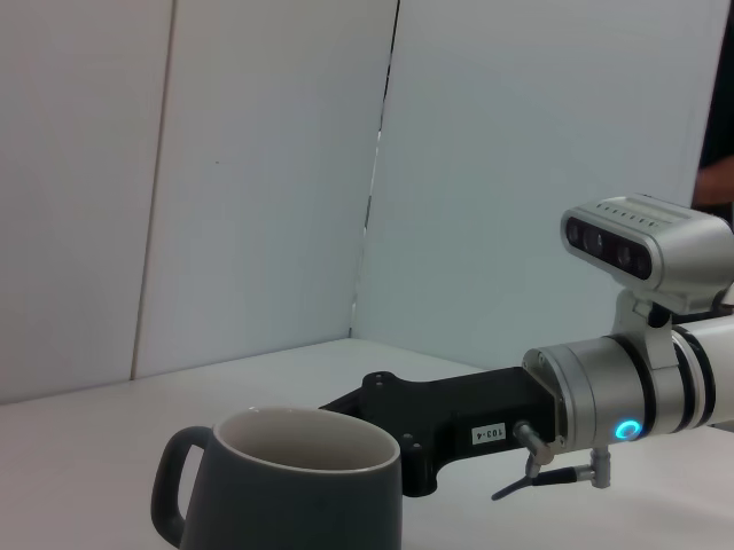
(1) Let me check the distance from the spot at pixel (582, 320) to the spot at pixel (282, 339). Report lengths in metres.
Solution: 0.379
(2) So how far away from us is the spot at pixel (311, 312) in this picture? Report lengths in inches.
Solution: 35.8
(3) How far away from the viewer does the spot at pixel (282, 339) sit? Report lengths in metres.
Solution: 0.860
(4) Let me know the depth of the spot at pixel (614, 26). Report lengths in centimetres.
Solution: 85.2
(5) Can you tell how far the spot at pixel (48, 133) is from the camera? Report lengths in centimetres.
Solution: 52.1
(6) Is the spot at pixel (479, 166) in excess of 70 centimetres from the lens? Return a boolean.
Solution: True
